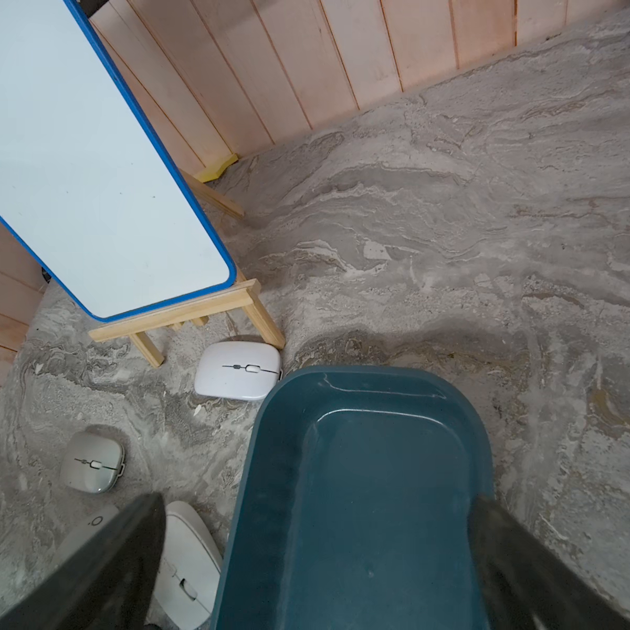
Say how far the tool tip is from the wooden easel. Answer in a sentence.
That's about 24.2 cm.

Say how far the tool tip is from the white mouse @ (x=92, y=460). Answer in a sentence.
That's about 43.9 cm.

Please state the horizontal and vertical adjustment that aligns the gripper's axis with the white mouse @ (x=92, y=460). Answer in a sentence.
It's 27.0 cm to the left and 25.1 cm down in the gripper's frame.

